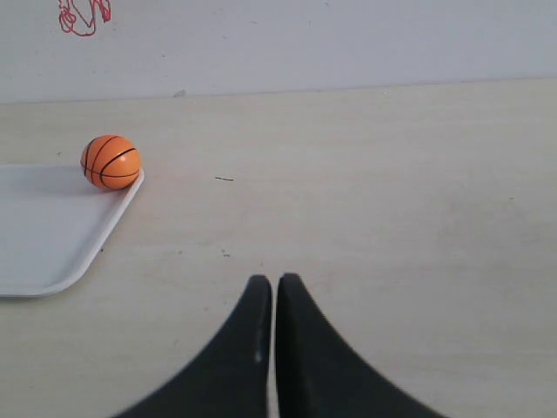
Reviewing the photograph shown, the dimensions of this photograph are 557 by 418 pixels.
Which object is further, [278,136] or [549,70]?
[549,70]

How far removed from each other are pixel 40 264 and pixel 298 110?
370 mm

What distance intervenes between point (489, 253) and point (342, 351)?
0.319 m

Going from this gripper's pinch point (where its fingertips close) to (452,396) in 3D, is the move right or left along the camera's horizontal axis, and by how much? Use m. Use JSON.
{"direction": "right", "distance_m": 0.106}

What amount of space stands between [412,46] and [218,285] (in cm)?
44.7

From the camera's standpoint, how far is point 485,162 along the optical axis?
0.460 m

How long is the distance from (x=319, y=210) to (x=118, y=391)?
228 millimetres

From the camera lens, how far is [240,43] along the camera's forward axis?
0.621 meters

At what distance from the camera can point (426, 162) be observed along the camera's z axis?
47.0 cm

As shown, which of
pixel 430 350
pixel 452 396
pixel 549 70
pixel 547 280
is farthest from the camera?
pixel 549 70

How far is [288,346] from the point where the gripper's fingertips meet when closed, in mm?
35

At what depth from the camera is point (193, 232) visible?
1.332ft

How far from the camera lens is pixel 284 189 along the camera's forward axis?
1.480ft

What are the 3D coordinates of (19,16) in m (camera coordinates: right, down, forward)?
(-0.372, -0.252, 0.624)

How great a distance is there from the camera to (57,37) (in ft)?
2.092

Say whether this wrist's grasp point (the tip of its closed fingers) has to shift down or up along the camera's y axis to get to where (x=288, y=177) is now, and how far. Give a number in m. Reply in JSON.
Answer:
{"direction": "up", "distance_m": 0.048}

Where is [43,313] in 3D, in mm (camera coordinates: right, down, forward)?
(-185, 96, 342)

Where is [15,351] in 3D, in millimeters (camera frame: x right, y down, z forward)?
(-191, 116, 315)

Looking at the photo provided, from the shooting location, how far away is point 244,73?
646mm

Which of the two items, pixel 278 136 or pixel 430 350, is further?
pixel 278 136

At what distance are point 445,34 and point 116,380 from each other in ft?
1.865

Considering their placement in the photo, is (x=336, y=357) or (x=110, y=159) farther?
(x=110, y=159)

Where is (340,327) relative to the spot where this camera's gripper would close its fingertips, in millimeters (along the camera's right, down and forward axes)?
(46, 65, 187)

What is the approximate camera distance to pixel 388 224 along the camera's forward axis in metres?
0.393

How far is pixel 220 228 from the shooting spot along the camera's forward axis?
0.407m

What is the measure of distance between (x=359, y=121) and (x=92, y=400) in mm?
426

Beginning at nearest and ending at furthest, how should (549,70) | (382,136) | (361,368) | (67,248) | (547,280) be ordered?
(361,368) < (547,280) < (67,248) < (382,136) < (549,70)
